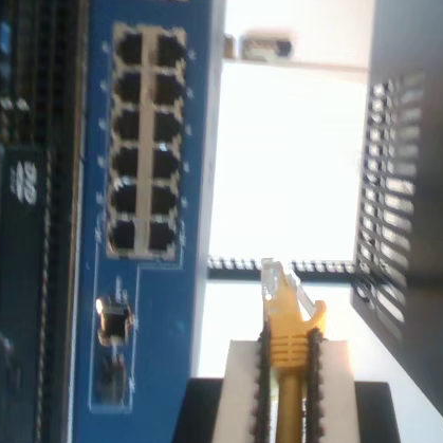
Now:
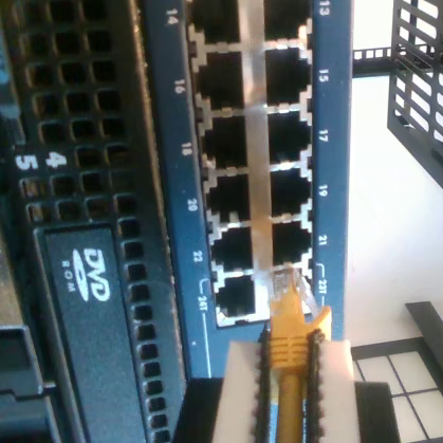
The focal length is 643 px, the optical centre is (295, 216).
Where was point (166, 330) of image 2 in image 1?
[67, 238]
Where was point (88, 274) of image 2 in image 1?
[24, 181]
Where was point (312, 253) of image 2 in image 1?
[177, 214]
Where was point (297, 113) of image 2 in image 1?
[173, 116]
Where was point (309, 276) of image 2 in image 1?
[173, 231]
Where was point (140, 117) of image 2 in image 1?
[74, 90]
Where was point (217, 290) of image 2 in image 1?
[109, 229]
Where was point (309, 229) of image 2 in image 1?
[176, 196]
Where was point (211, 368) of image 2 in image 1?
[97, 291]
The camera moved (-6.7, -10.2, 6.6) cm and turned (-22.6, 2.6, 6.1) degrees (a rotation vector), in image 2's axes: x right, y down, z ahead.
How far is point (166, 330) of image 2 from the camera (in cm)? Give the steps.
Match in image 1: (67, 238)
Lens distortion: small
Without the rotation = (67, 238) rotated by (22.6, -2.6, -6.1) degrees = (8, 1)
Parallax in y = 1 - 330 = -329 px
Pixels from centre = 1 - 216 = -215 px
Depth = (focal length * move down - pixels from centre * move ahead) / parallax = (643 * (-10.2) - (-215) * 6.6) / (-329) = (-6558.6 - (-1419)) / (-329) = -5139.6 / (-329) = 15.6 cm
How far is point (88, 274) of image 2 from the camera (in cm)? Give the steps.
Match in image 1: (24, 181)
Lens distortion: small
Without the rotation = (24, 181) rotated by (22.6, -2.6, -6.1) degrees = (-57, -61)
Parallax in y = -61 - 274 = -335 px
Pixels from centre = -61 - 216 = -277 px
Depth = (focal length * move down - pixels from centre * move ahead) / parallax = (643 * (-10.2) - (-277) * 6.6) / (-335) = (-6558.6 - (-1828.2)) / (-335) = -4730.4 / (-335) = 14.1 cm
